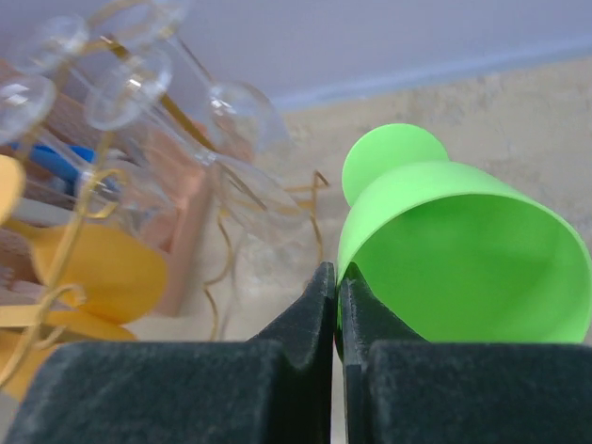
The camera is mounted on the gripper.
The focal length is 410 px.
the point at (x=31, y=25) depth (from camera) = 0.673 m
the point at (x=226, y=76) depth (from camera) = 0.718 m
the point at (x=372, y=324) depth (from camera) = 0.087 m
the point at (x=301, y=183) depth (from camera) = 0.634 m
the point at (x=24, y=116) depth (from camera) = 0.325 m
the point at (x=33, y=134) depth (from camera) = 0.325 m
